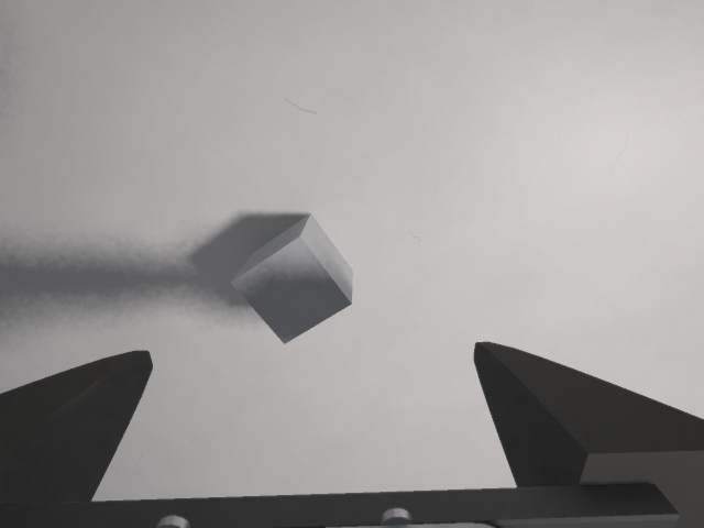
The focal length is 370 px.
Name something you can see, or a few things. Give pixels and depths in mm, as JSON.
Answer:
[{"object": "cube", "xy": [296, 279], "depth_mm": 141}]

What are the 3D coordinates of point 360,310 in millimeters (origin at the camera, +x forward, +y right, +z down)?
(183, 4, 23)

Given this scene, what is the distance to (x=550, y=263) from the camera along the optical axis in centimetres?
17.2

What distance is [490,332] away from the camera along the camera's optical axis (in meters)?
0.187

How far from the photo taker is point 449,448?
216mm

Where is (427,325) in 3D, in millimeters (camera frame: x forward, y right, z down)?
(186, 38, 31)

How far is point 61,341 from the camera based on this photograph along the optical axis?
19.3 centimetres

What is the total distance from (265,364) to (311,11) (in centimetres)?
16.1

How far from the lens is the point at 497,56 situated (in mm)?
141

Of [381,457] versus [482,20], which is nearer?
[482,20]

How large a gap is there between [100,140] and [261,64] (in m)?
0.075

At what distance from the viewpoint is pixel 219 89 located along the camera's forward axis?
0.483ft

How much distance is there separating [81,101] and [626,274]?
0.248m

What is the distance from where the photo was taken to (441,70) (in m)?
0.143

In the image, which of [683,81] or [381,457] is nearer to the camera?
[683,81]

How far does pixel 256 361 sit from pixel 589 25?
8.04 inches

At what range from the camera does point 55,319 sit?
18.8 cm
